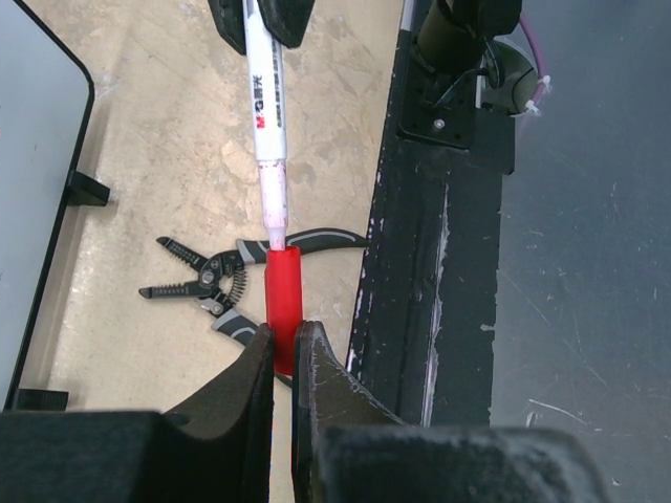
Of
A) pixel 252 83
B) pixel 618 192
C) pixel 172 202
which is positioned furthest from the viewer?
pixel 618 192

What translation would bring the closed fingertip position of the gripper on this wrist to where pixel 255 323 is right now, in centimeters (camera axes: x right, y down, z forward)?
(-4.6, 2.8, 18.3)

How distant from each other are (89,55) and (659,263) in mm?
537

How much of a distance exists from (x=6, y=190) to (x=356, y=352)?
0.839 ft

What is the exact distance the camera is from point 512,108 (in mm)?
440

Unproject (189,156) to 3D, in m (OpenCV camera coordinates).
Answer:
(-0.121, -0.078, 0.367)

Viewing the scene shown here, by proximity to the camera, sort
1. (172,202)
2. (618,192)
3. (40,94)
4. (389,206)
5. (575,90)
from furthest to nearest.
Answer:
(575,90) > (618,192) > (389,206) > (172,202) > (40,94)

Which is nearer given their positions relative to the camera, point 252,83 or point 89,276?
point 252,83

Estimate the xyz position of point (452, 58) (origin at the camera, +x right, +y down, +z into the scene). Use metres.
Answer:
(0.104, -0.172, 0.405)

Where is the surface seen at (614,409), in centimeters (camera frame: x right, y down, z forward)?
(21.6, 12.3, 35.3)

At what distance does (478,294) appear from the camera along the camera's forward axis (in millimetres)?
366

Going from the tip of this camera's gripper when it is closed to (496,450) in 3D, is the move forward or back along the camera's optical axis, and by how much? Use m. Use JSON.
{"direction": "back", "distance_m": 0.114}

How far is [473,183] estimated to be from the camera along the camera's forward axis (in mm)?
402

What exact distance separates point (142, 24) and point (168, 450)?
1.506 feet

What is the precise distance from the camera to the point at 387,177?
0.393 metres

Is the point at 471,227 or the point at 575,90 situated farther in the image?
the point at 575,90

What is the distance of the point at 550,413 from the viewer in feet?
1.125

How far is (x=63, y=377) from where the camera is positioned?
29.3 cm

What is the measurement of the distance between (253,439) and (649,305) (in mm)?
423

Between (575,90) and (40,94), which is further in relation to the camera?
(575,90)

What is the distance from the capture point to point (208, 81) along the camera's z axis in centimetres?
39.6

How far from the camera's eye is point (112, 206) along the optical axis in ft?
1.116

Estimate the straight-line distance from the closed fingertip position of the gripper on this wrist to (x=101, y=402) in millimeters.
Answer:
217

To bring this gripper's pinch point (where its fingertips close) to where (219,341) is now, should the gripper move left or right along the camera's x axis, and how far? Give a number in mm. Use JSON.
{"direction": "left", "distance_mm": 70}

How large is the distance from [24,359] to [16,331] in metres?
0.019

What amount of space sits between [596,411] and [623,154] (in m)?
0.251

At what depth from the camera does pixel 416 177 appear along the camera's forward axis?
0.397m
